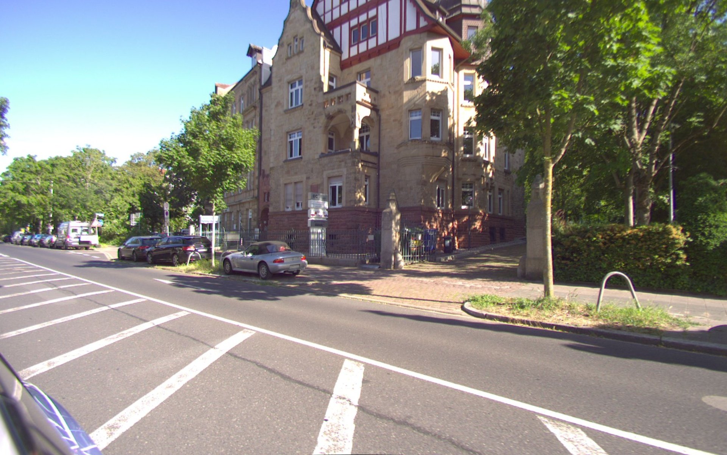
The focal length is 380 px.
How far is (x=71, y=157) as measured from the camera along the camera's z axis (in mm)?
56558

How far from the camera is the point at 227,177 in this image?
1599 centimetres

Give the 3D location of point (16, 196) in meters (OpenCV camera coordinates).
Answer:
(-51.68, -4.42, 57.27)

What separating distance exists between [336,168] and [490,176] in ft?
35.9

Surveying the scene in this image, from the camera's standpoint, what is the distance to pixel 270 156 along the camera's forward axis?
31.4m

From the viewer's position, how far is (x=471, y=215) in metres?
24.8

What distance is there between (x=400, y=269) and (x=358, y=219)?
7.44m

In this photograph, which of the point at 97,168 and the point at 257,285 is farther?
the point at 97,168

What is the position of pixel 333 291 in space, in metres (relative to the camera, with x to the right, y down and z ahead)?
(-0.78, 2.00, 11.87)

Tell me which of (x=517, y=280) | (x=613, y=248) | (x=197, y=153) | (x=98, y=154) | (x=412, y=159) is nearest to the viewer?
(x=613, y=248)

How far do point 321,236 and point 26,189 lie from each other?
6441 cm

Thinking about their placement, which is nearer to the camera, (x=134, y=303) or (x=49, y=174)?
(x=134, y=303)

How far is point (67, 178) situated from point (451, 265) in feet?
203

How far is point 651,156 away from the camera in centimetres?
1191

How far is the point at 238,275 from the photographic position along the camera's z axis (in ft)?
46.6

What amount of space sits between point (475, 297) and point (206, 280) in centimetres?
1057

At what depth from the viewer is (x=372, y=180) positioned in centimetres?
2347

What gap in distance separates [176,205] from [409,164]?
46146 millimetres

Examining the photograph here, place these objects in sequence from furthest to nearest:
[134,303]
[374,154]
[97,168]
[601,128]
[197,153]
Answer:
1. [97,168]
2. [374,154]
3. [197,153]
4. [134,303]
5. [601,128]

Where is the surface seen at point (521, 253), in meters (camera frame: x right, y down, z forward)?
(9.32, 1.54, 21.52)

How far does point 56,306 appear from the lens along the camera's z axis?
838 cm

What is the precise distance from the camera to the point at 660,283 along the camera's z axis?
9748 millimetres

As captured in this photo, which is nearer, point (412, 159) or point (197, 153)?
point (197, 153)
